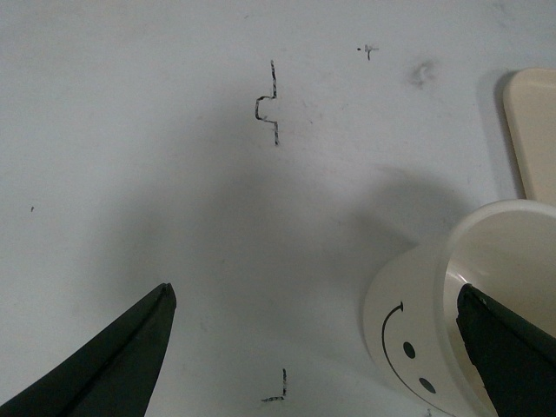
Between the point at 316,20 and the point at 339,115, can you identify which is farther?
the point at 316,20

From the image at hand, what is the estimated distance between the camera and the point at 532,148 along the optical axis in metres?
0.256

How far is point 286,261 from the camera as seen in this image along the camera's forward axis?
0.205 m

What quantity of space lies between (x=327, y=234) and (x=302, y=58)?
0.454 ft

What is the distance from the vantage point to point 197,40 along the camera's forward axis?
254mm

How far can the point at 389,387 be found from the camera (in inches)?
7.39

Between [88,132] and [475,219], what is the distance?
0.720 ft

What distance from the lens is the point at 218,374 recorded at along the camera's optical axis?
0.179 m

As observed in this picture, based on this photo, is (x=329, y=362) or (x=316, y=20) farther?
(x=316, y=20)

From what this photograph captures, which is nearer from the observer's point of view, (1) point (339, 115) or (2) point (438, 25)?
(1) point (339, 115)

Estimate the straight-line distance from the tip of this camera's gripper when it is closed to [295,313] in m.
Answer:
0.100

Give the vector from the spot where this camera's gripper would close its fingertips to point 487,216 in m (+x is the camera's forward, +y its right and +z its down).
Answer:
(0.033, 0.073, -0.020)

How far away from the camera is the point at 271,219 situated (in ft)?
0.698

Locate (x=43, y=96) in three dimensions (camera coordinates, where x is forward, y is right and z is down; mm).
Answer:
(222, -151, -76)

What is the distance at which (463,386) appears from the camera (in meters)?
0.109

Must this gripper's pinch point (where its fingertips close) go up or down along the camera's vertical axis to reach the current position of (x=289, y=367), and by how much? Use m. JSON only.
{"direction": "down", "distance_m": 0.061}

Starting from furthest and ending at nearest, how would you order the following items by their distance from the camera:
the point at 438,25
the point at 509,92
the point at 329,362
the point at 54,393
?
the point at 438,25 > the point at 509,92 > the point at 329,362 > the point at 54,393

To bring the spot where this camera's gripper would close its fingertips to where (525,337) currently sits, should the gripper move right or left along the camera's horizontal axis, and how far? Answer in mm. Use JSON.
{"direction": "right", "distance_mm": 46}

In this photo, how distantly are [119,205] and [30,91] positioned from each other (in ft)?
0.332

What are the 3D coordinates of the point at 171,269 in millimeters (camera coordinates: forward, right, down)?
(195, -60, 31)

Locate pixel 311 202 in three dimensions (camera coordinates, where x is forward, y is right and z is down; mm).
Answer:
(220, 21, -7)

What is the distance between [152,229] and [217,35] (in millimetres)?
156

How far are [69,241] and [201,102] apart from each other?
0.120 m

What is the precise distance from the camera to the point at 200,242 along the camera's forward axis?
0.663 feet

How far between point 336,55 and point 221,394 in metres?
0.244

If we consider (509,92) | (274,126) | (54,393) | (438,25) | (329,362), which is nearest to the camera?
(54,393)

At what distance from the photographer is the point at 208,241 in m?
0.203
